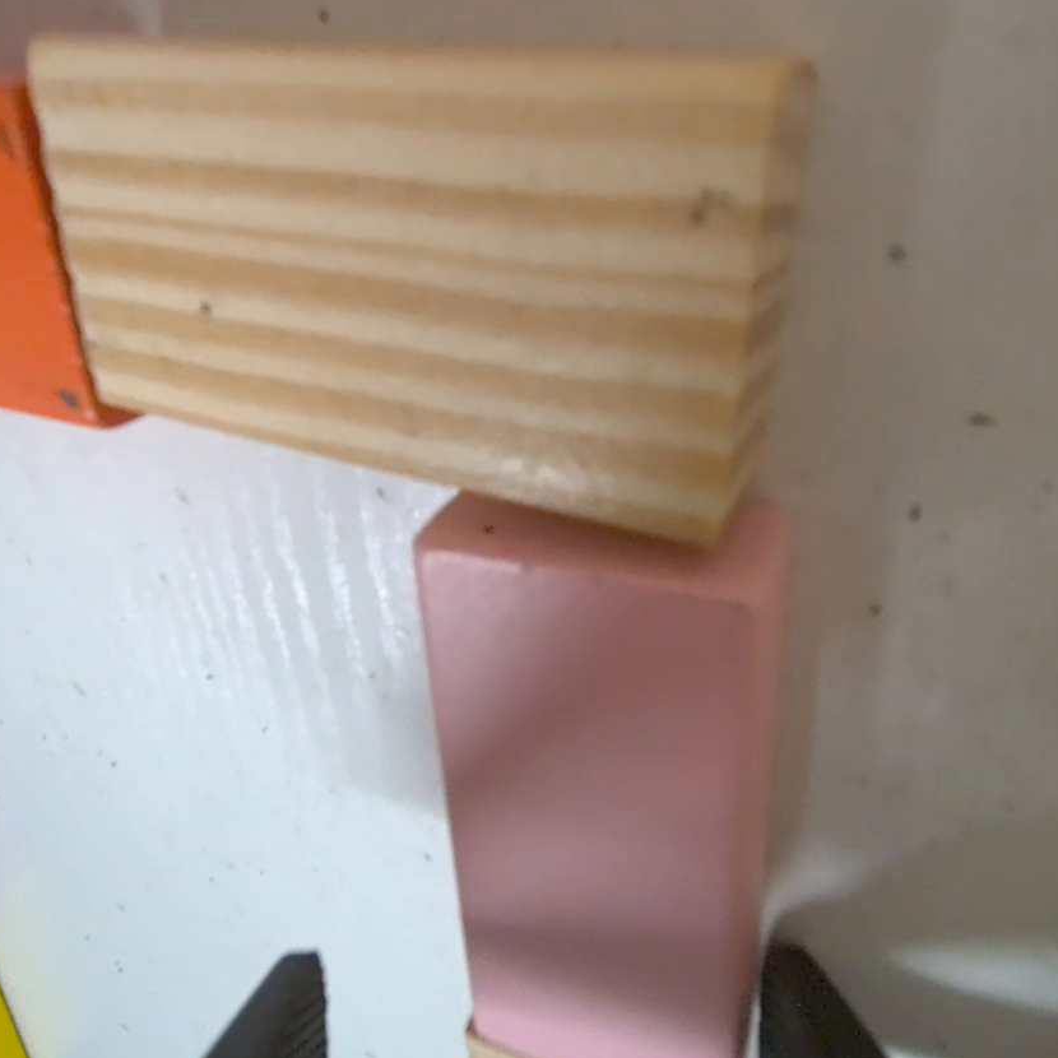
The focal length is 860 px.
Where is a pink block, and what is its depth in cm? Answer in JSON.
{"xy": [604, 639], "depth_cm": 6.6}
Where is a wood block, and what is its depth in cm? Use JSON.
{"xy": [442, 267], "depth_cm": 6.0}
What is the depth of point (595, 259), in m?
0.06
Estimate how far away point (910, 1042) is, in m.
0.09
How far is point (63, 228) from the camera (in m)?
0.07
